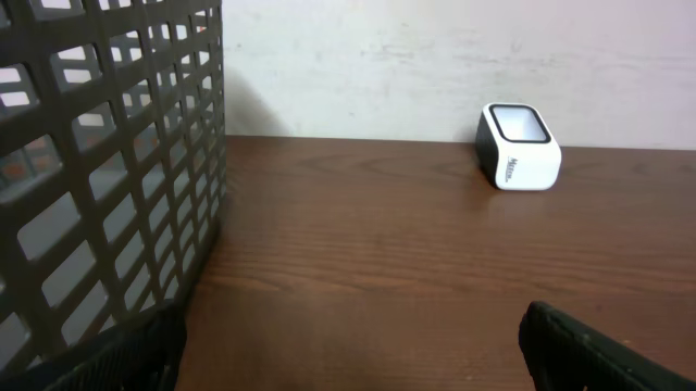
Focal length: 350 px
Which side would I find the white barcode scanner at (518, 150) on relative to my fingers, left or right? Right
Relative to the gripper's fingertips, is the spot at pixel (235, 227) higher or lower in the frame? Higher
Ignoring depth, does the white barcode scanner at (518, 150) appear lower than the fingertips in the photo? No
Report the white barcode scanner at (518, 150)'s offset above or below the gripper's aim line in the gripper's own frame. Down: 7.8 centimetres
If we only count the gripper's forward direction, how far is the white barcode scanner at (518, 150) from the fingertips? Around 37.6 centimetres
